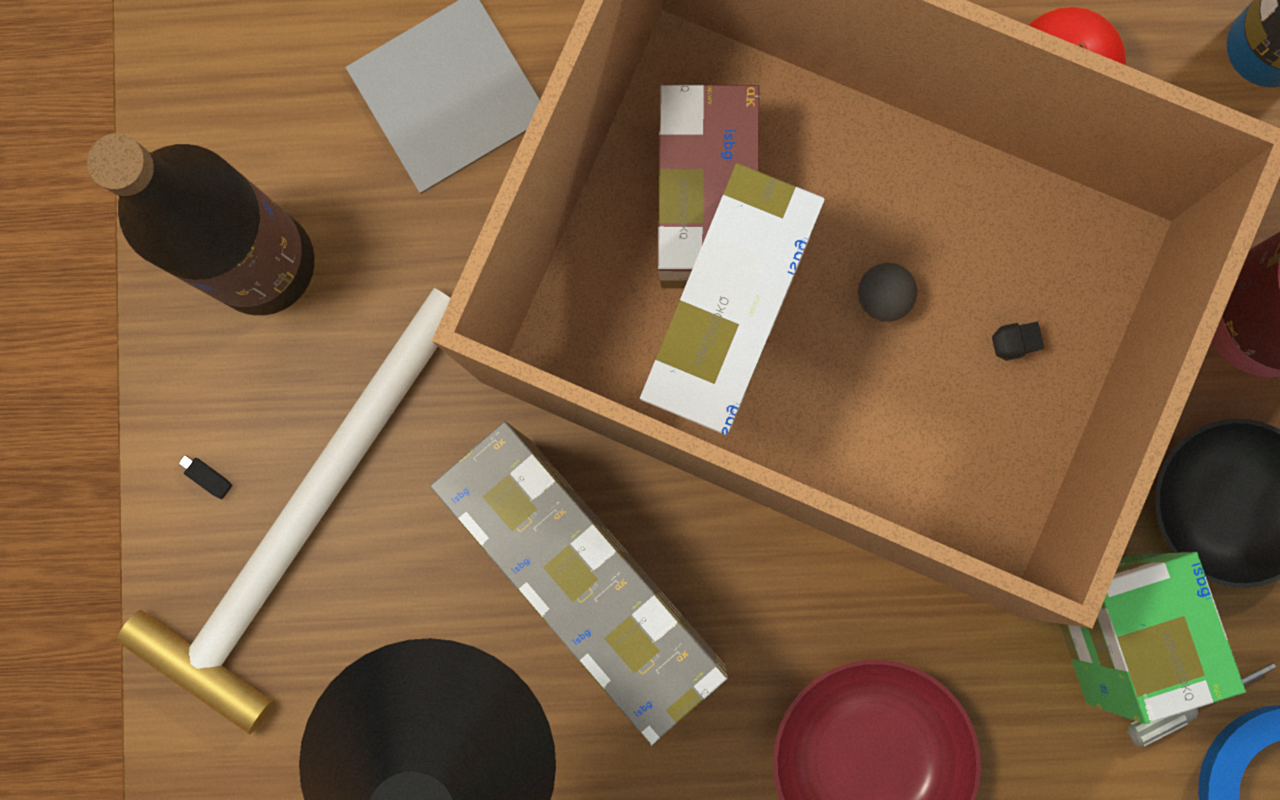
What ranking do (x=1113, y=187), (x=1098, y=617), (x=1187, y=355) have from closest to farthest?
(x=1187, y=355)
(x=1098, y=617)
(x=1113, y=187)

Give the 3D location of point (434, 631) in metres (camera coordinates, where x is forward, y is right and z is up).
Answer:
(1.188, -0.140, -0.158)

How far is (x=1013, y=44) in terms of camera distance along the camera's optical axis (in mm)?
999

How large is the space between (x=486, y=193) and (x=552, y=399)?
0.24 m

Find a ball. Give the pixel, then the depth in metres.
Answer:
(887, 292), 1.156 metres

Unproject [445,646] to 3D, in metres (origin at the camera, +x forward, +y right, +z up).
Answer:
(0.867, -0.097, -0.123)

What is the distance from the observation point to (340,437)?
1.18 meters

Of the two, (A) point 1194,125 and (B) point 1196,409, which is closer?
(A) point 1194,125

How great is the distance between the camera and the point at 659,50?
121.8 centimetres

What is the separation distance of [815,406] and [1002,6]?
12.21 inches

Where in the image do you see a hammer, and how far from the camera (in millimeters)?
(283,541), 1172 millimeters

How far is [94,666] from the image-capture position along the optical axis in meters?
1.93

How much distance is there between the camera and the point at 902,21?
104.0 centimetres

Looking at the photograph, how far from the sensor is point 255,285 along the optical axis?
1.12 m

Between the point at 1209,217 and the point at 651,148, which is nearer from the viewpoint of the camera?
the point at 1209,217

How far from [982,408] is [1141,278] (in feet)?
0.46

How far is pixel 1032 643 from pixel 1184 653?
169mm

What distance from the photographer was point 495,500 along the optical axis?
1.04 meters

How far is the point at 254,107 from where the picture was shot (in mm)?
1229
